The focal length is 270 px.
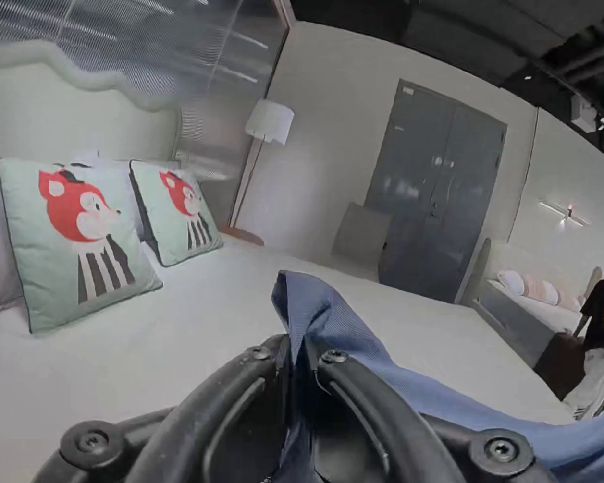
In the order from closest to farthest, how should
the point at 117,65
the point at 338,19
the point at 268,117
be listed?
1. the point at 117,65
2. the point at 268,117
3. the point at 338,19

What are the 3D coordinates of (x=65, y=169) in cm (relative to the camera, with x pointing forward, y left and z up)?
(50.5, 60.3, 17.1)

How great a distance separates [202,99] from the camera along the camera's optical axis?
5.305 feet

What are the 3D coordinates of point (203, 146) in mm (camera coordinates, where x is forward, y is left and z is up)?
(1854, 731, 698)

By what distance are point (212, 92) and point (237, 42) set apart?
0.51 m

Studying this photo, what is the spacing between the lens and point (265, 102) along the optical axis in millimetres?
2010

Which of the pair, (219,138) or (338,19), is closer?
(219,138)

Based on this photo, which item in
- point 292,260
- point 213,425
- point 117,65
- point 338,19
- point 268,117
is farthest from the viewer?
point 338,19

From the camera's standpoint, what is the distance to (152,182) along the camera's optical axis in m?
0.90

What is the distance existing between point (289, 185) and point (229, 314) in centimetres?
231.0

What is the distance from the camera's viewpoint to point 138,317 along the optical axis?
571mm

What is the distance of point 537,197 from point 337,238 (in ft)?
8.92

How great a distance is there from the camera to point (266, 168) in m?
2.89

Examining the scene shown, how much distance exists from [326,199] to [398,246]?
3.117 ft

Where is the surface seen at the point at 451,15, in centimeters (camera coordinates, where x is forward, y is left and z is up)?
(160.7, -134.3, 198.5)

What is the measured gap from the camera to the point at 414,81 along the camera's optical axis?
8.249 feet

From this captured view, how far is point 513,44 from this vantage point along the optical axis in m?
1.55

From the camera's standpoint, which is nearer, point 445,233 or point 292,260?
point 292,260

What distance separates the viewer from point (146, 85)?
105.1 centimetres

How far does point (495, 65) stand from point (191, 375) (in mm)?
3463

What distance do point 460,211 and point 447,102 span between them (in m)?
1.24

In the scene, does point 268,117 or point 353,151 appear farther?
point 353,151

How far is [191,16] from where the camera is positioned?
3.642ft
